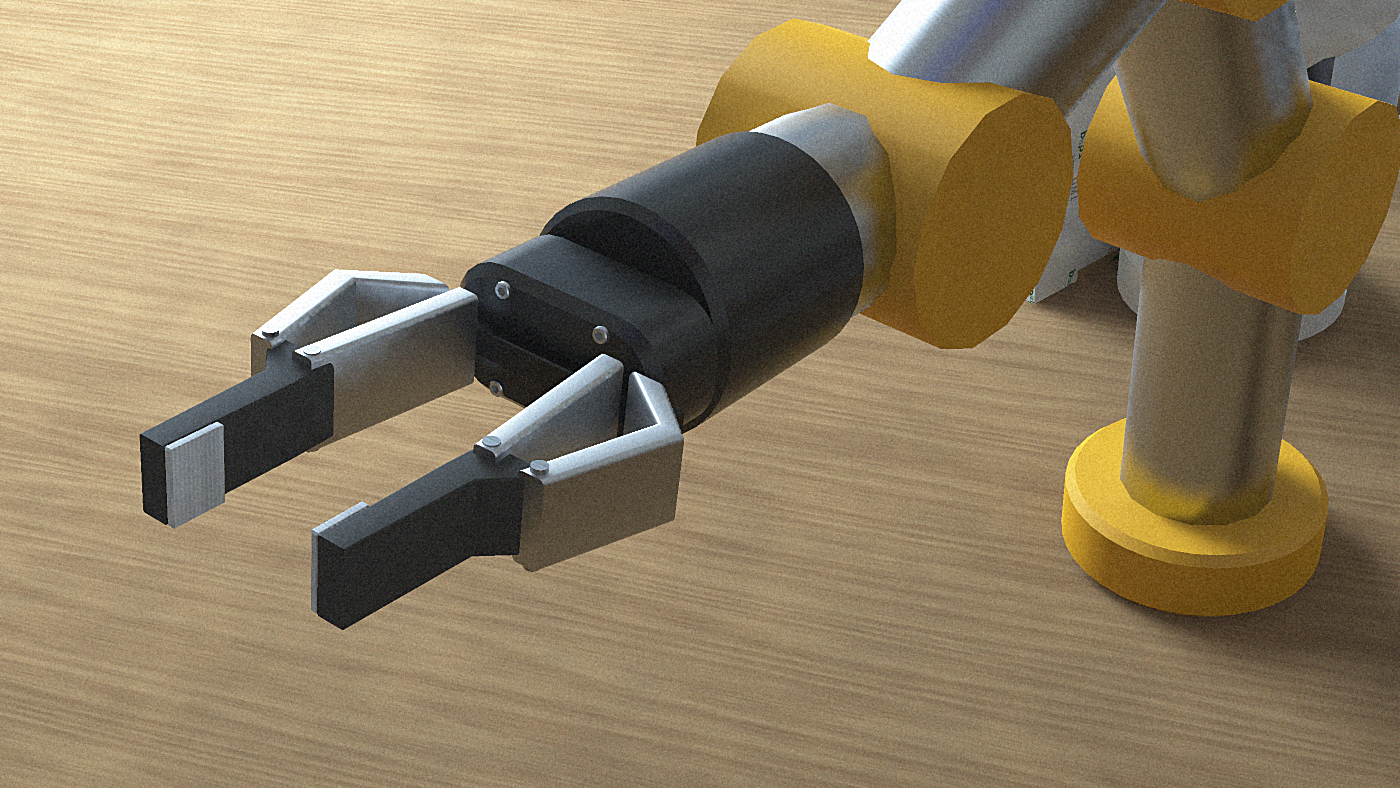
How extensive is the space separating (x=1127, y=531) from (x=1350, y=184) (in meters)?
0.182

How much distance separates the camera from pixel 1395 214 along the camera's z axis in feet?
3.669

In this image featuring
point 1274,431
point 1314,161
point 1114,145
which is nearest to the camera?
point 1314,161

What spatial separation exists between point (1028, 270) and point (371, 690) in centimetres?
34.9

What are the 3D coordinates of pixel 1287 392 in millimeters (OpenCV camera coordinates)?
(251, -1, 810)

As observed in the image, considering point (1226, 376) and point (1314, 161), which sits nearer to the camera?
point (1314, 161)

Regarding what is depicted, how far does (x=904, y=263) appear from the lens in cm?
59.6

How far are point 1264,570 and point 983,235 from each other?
0.282m

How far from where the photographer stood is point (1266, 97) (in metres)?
0.689

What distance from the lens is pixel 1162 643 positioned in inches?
32.36

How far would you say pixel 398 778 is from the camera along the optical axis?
0.774m

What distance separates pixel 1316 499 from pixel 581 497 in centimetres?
49.4

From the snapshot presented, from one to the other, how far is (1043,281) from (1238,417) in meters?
0.262

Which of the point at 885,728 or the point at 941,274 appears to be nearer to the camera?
the point at 941,274

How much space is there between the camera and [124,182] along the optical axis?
121.6 centimetres

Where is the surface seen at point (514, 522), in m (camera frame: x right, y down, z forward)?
(-0.044, 0.031, 0.453)

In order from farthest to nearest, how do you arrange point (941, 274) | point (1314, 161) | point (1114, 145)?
point (1114, 145) > point (1314, 161) > point (941, 274)

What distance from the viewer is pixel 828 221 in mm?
561

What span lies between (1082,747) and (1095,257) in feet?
1.241

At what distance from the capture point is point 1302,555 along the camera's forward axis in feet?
2.717

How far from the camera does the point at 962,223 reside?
60.5 cm

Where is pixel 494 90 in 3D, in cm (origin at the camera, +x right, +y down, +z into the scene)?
(-14.2, -20.9, 130.7)
